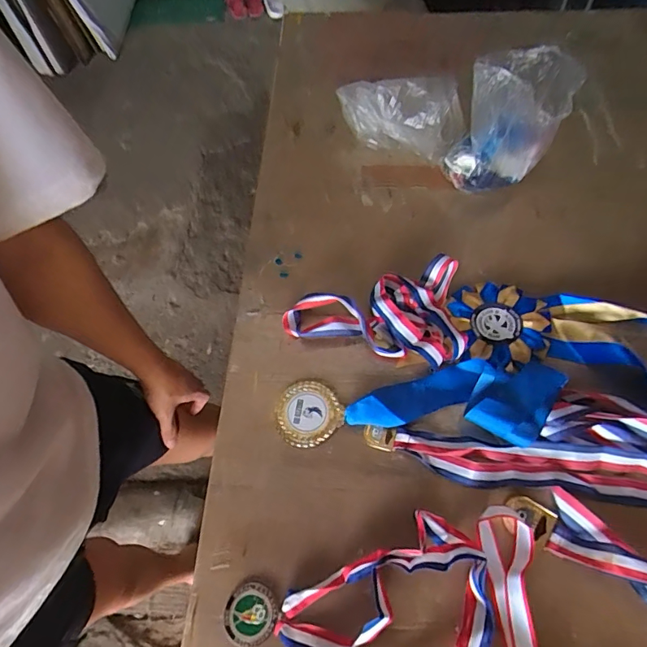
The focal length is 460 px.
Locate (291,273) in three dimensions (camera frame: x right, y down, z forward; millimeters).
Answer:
(-44, -69, 631)

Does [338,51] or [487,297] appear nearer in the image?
[487,297]

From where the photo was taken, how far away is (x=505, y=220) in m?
0.66

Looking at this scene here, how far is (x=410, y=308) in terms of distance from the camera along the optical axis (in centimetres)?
55.8

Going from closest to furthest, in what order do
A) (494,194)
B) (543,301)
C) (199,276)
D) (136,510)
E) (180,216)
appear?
(543,301) < (494,194) < (136,510) < (199,276) < (180,216)

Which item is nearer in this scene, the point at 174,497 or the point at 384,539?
the point at 384,539

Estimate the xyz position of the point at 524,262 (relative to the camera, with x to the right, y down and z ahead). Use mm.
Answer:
(274, -84, 627)

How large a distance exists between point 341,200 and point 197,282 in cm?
95.8

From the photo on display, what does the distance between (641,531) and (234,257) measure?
4.235 feet

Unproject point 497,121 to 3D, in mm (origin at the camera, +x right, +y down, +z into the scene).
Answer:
(220, -256, 584)

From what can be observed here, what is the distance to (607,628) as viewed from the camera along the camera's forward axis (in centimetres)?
41.0

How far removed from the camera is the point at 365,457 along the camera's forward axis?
498 millimetres

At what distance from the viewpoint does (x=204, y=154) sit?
6.157 ft

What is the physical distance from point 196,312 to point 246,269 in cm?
91.0

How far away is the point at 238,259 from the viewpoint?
1497 mm

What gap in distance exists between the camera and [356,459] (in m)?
0.50

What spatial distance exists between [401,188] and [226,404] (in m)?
0.41

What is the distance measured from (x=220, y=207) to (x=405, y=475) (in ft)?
4.55

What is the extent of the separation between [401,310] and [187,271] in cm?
114.5

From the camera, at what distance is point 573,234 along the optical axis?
620mm

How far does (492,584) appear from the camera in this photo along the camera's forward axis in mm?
427

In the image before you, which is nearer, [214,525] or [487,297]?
[214,525]

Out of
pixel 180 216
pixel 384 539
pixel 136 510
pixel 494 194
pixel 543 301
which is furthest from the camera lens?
pixel 180 216
